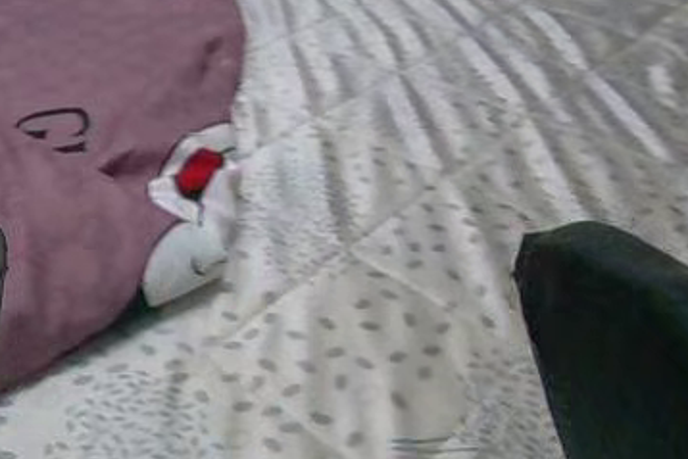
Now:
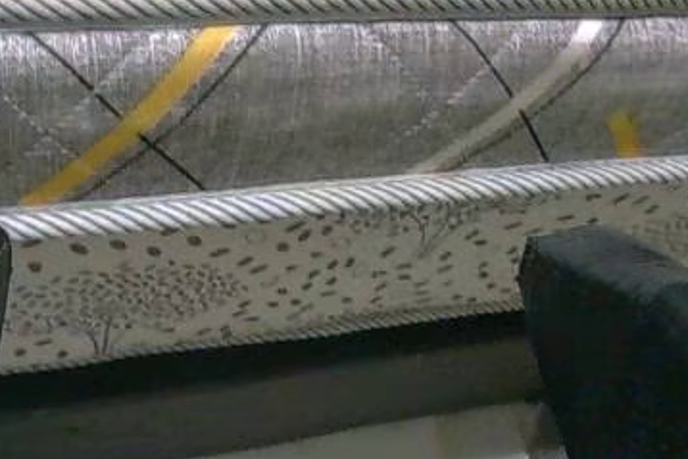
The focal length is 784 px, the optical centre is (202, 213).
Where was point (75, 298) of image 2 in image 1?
out of view
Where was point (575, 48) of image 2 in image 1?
out of view
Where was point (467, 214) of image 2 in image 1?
out of view
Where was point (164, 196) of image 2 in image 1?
out of view
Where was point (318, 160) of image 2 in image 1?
out of view
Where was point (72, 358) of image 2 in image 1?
out of view
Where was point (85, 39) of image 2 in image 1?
out of view
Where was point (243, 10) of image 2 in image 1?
out of view
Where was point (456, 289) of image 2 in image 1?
out of view
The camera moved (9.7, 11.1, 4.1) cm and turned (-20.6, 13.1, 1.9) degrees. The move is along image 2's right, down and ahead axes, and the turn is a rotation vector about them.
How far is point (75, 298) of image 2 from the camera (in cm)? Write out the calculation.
In image 1: out of view, so can't triangulate
Estimated depth ≈ 32.0 cm
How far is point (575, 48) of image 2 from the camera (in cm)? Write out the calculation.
In image 1: out of view, so can't triangulate
Estimated depth ≈ 29.5 cm
